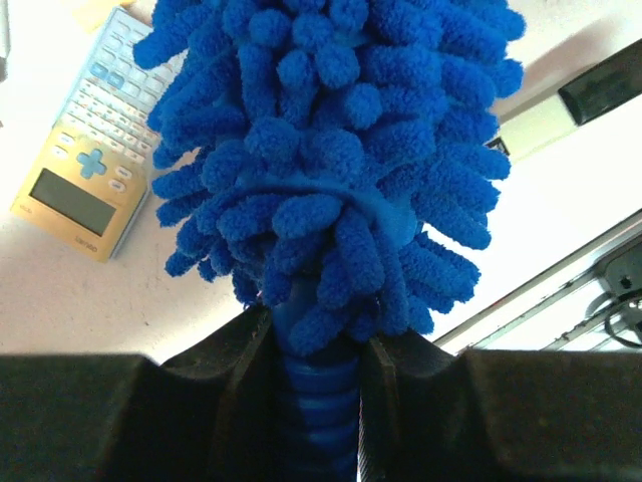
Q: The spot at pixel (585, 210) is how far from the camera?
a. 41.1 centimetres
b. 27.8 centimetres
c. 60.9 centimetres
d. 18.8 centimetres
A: b.
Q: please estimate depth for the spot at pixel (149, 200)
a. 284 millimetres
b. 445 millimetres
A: a.
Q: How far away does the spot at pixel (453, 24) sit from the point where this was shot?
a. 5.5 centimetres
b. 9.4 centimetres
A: b.
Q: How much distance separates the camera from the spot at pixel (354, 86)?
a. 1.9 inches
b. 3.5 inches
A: b.
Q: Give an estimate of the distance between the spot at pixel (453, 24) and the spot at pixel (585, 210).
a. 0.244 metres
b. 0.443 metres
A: a.
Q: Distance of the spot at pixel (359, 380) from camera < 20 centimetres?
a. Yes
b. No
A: a.
